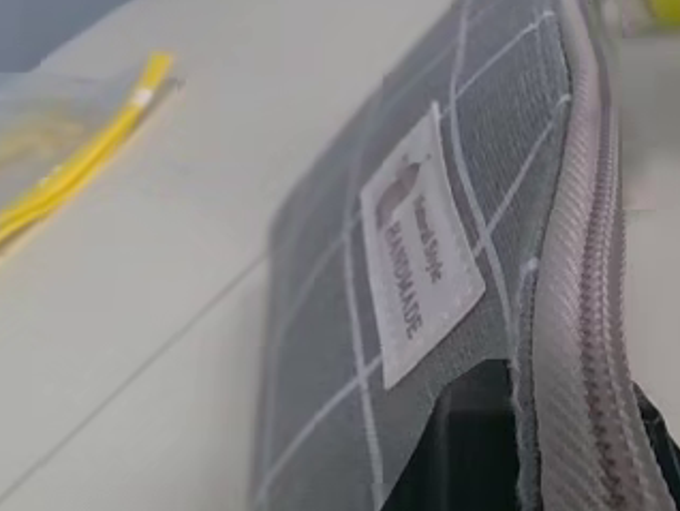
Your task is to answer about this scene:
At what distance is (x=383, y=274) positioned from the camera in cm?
15.1

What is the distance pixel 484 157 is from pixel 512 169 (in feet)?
0.041

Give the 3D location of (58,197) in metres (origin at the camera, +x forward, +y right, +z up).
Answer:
(0.419, -0.130, 0.026)

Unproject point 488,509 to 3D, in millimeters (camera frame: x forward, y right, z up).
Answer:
(63, 11, -20)

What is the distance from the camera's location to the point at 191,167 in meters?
0.388

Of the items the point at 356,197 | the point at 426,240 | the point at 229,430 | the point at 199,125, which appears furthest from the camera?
the point at 199,125

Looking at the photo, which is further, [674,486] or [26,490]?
[26,490]

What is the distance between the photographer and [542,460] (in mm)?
65

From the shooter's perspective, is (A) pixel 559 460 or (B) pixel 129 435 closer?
(A) pixel 559 460

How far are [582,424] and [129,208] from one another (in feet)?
1.098

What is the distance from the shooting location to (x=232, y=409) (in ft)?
0.785

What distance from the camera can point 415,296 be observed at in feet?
0.443

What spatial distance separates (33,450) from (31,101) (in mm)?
320

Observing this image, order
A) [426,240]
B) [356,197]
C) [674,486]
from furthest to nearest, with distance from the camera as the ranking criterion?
1. [356,197]
2. [426,240]
3. [674,486]

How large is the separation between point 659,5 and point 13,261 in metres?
0.286

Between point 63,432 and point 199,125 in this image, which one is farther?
point 199,125

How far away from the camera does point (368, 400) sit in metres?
0.136

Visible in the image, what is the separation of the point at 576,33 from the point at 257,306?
16.6 cm

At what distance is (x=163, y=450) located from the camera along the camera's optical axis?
239 millimetres

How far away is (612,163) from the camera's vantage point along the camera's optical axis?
96mm

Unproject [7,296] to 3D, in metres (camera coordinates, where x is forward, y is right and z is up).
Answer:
(0.364, -0.134, -0.017)

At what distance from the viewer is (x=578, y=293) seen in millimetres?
76

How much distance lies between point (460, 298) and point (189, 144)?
1.000 feet
